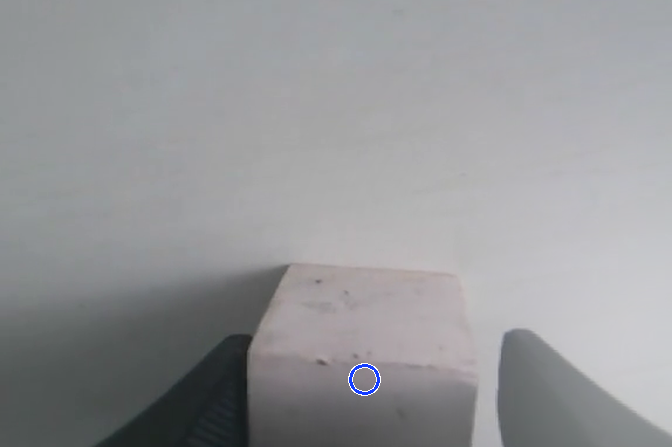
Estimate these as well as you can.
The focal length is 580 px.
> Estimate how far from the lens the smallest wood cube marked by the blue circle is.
approximately 9.9 cm
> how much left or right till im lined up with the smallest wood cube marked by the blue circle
left by 0.3 cm
